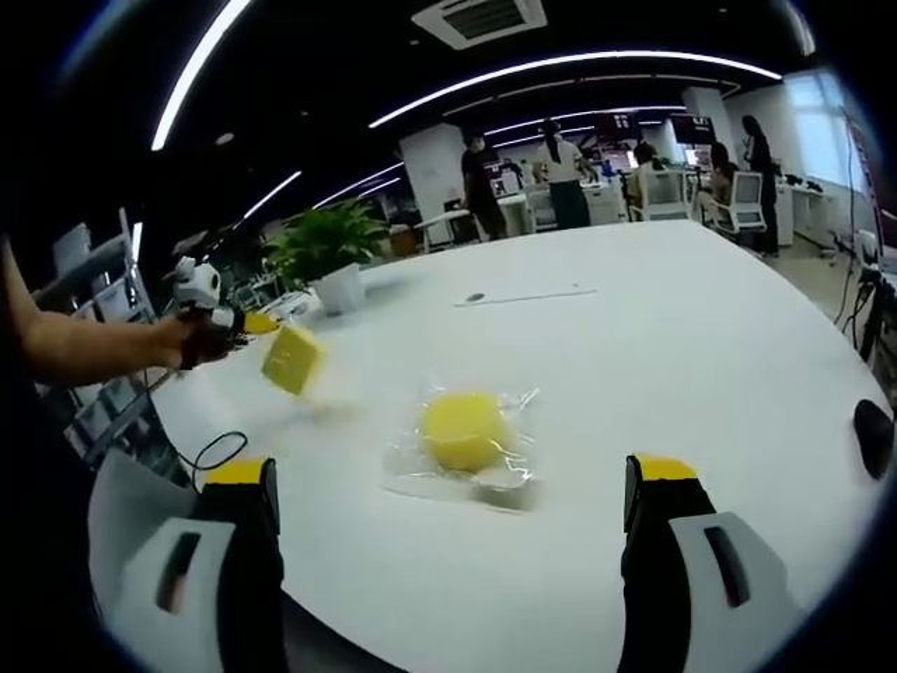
Looking through the camera, which side of the round yellow silicone block seen at (466, 428) does the potted plant sit on, left or right?

Left.

Camera's view: is leftward or rightward the way to push the round yellow silicone block seen at (466, 428) so it ends up touching the potted plant?

Leftward.

If rows were numbered upward starting from the bottom edge, which of the potted plant or the round yellow silicone block seen at (466, 428) would be in a lower-numbered row?

The round yellow silicone block.

